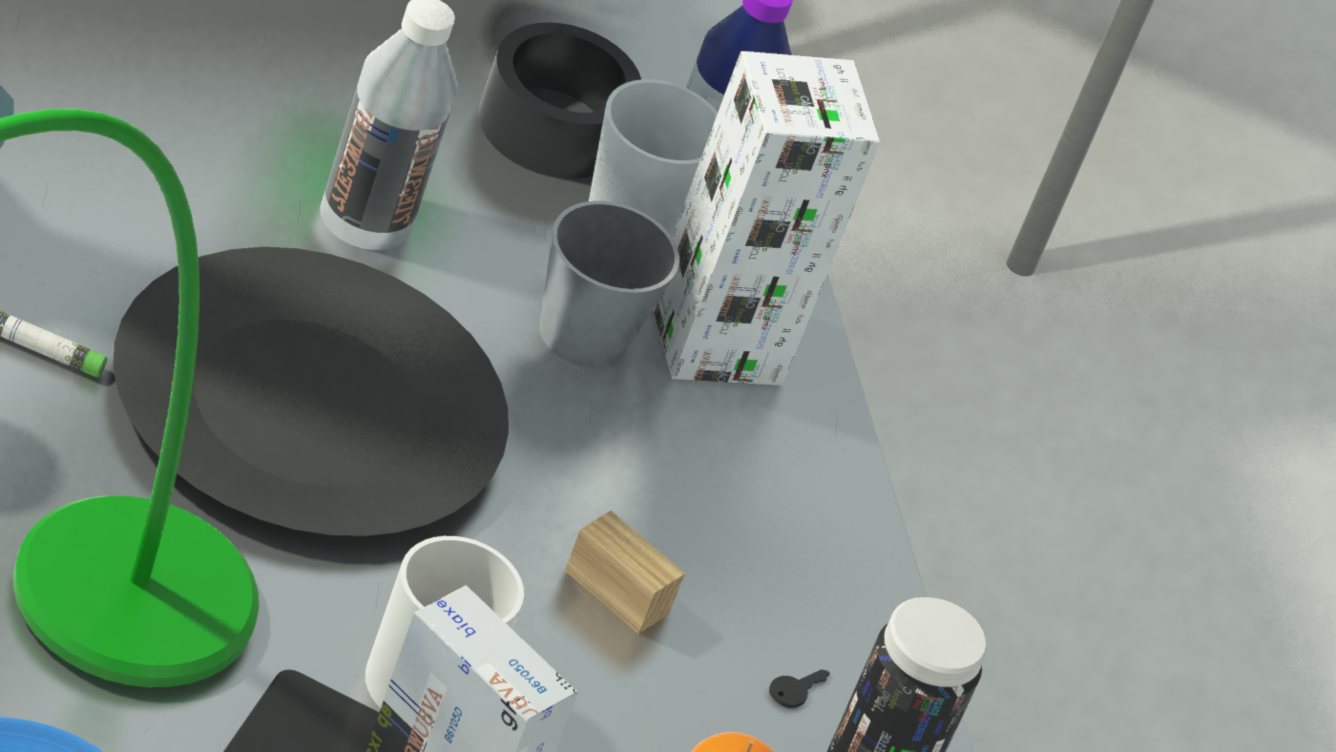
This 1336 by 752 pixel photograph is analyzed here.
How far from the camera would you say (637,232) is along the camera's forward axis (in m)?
3.10

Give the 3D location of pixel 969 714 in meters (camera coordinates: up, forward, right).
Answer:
(-0.282, 4.170, 0.251)

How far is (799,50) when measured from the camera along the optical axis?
4.75 metres

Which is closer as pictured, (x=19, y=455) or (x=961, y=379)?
(x=19, y=455)

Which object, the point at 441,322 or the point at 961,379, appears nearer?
the point at 441,322

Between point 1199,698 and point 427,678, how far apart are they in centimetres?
169.4

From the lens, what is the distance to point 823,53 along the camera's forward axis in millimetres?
4754

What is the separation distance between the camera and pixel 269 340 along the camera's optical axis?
3035 mm

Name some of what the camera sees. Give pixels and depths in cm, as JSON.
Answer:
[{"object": "key", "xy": [795, 688], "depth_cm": 294.6}, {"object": "cup", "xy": [603, 281], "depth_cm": 312.8}]

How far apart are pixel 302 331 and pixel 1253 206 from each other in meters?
1.89

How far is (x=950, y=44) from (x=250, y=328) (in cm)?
188.1

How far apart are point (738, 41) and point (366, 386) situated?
337 millimetres

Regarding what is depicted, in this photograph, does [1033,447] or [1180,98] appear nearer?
[1033,447]

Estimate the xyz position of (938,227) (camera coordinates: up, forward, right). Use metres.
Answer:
(0.137, 4.616, 0.250)

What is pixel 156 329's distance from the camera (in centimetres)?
300.2

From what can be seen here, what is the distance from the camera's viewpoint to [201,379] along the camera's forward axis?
3.00 metres

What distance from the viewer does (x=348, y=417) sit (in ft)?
9.86

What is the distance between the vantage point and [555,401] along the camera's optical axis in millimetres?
3072
